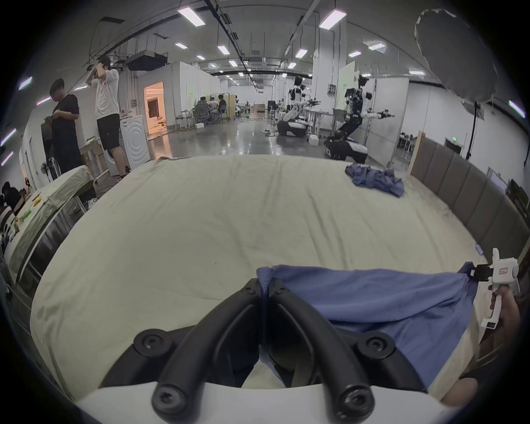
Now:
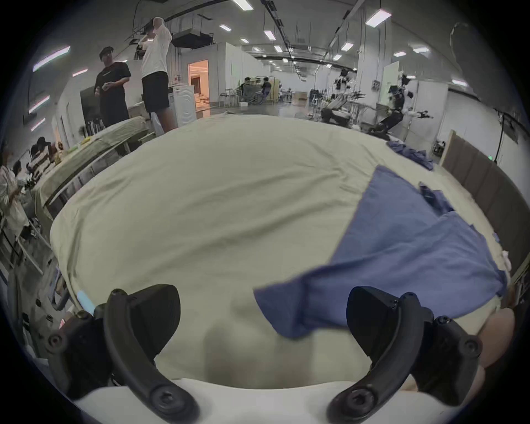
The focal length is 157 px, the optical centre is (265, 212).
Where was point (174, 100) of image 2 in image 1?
[122, 135]
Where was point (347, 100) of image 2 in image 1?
[303, 109]
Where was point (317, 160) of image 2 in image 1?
[219, 284]
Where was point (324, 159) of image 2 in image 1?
[231, 275]
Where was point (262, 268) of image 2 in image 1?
out of view
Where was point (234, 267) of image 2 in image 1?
out of view
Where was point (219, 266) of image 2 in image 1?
out of view
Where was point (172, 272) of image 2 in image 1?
out of view
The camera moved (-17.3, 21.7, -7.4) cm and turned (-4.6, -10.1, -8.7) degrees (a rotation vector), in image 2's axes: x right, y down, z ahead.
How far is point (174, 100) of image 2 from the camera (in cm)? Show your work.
Match in image 1: (122, 135)
Lens distortion: too large to triangulate
Estimated depth ~ 169.3 cm
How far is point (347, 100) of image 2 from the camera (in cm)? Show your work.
Match in image 1: (303, 109)
Lens distortion: too large to triangulate
Estimated depth ~ 288.8 cm
